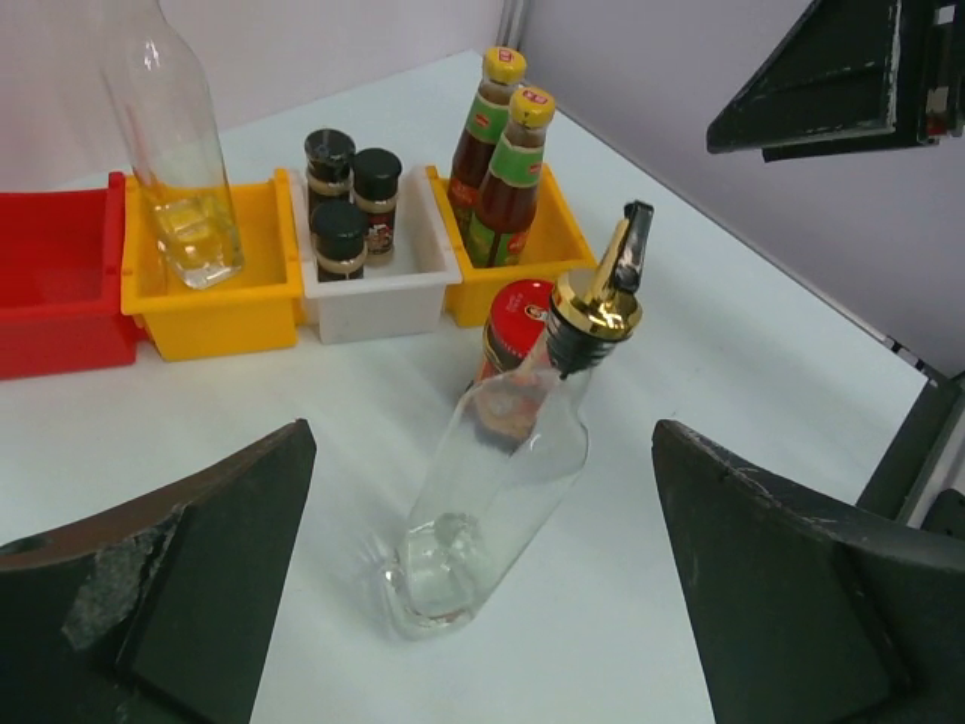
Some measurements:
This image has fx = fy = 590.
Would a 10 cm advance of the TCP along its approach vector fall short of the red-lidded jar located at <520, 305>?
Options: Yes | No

Yes

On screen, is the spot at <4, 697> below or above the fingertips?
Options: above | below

below

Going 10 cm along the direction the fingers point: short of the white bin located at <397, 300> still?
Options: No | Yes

Yes

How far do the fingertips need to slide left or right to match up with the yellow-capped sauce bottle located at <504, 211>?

right by 1.7 cm

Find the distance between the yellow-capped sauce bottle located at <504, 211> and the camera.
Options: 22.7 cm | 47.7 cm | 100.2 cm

47.7 cm

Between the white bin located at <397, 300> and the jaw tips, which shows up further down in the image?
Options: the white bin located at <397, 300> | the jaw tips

the jaw tips

